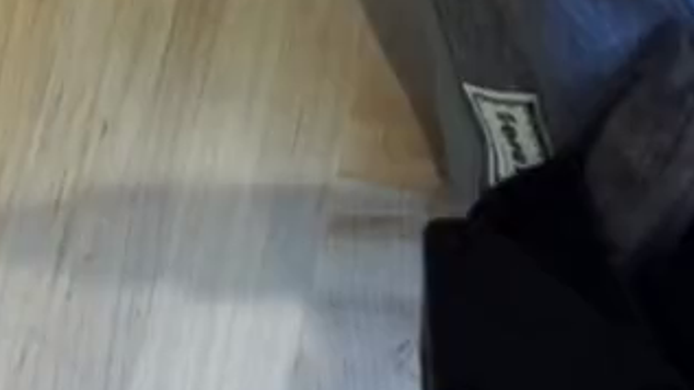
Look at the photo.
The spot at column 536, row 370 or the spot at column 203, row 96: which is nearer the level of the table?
spot at column 203, row 96
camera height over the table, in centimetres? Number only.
24.5
